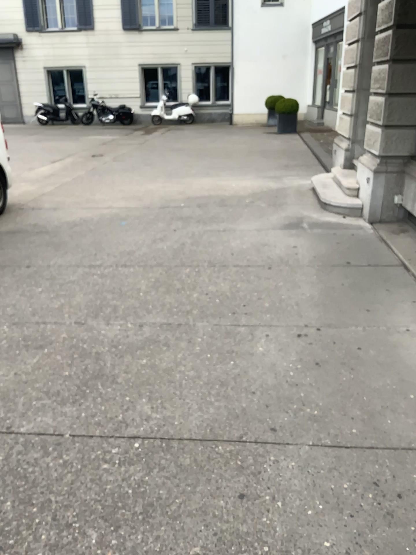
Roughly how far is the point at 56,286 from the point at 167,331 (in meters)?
1.35

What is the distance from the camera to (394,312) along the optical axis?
3.31 meters

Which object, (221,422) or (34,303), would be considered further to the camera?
(34,303)

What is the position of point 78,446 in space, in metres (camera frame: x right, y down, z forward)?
(-0.60, 0.81, 2.16)

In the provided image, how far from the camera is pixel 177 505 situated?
1834mm

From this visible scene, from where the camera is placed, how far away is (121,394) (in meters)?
2.52

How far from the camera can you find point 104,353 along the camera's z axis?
294 centimetres

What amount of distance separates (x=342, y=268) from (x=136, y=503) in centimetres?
287

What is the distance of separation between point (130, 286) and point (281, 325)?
1404mm

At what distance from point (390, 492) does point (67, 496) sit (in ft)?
4.26

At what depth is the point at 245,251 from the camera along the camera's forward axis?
4633 millimetres

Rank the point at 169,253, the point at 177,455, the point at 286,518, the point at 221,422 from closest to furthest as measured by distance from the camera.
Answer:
1. the point at 286,518
2. the point at 177,455
3. the point at 221,422
4. the point at 169,253

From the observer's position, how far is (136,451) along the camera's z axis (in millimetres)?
2125

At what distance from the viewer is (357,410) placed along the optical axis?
91.6 inches

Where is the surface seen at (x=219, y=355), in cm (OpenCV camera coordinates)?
(7, 52, 286)

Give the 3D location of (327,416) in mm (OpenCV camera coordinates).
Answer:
(590, 712, 2293)

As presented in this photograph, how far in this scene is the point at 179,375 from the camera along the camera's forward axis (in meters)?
2.68

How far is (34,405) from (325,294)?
88.1 inches

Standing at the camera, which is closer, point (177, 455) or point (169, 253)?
point (177, 455)

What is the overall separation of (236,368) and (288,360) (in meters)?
0.32

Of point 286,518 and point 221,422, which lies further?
point 221,422

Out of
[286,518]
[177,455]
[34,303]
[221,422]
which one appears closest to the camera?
[286,518]

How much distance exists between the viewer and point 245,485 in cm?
190
